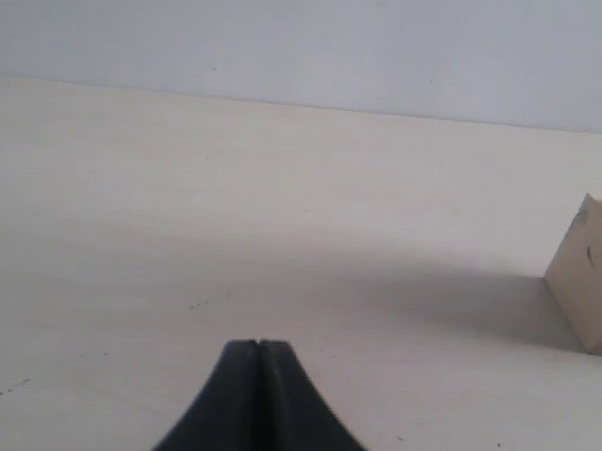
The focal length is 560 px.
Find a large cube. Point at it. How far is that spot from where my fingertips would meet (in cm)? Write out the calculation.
Where the fingertips would meet: pixel (264, 382), depth ~ 12.0 cm
Large cube: pixel (591, 281), depth ~ 38.7 cm
Ahead = object depth - fingertip depth = 38.7 - 12.0 = 26.7 cm
Right of the fingertips ~ 22.6 cm
Down from the fingertips ~ 0.1 cm
Total distance = sqrt(ahead**2 + right**2 + down**2) = sqrt(26.7**2 + 22.6**2 + 0.1**2) = 35.0 cm
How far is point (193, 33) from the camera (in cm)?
62.9
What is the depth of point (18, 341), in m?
0.342
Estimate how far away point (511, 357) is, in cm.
37.2
